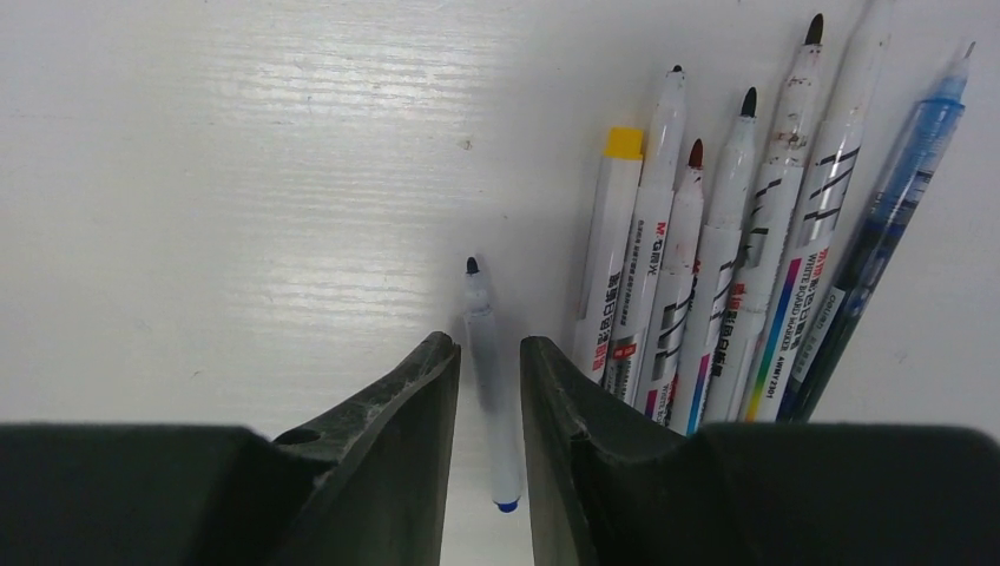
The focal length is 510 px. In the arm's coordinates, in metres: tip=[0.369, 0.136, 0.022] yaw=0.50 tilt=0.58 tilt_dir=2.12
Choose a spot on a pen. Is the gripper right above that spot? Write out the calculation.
Pen: at (932, 126)
Where the gripper would land: (488, 333)
Error right in the image ~ 0.114 m
Error up in the image ~ 0.062 m
Image right, in the arm's axes = (cos(yaw), sin(yaw)) = (cos(0.50), sin(0.50)) = (0.878, 0.479)
Image up, in the arm's axes = (-sin(yaw), cos(yaw)) = (-0.479, 0.878)
Move = error right * image right + error up * image up = 0.114 * (0.878, 0.479) + 0.062 * (-0.479, 0.878) = (0.070, 0.109) m
Goal = tip + move = (0.369, 0.136) + (0.070, 0.109) = (0.439, 0.245) m
Length of the move = sqrt(0.070**2 + 0.109**2) = 0.130 m
Lined up (within 0.02 m)? 0.130 >= 0.02, so no
